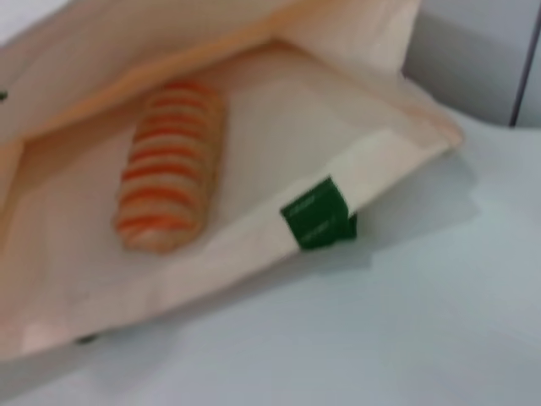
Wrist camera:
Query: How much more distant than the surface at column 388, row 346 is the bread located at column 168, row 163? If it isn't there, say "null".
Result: 0.060 meters
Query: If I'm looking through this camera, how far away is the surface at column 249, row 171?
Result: 0.366 meters
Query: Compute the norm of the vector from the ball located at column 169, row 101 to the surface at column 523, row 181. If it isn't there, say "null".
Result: null
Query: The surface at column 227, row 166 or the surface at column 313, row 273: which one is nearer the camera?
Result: The surface at column 313, row 273
